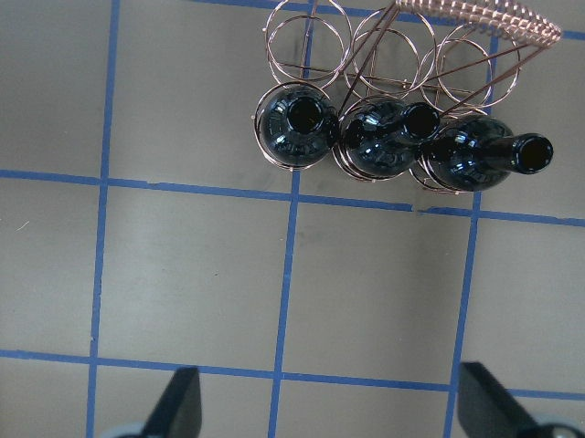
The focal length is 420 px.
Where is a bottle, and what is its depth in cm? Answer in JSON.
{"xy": [473, 152], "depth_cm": 36.8}
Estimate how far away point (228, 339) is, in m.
0.560
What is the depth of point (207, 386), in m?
0.565
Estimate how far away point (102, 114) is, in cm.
53.4
